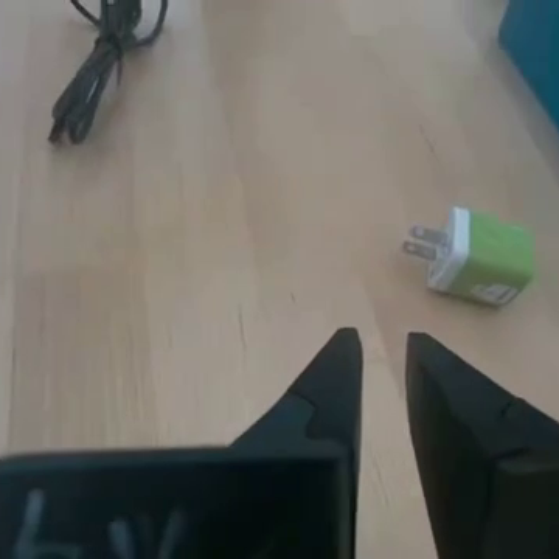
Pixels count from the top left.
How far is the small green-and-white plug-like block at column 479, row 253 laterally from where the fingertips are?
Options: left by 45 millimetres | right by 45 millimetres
right by 45 millimetres

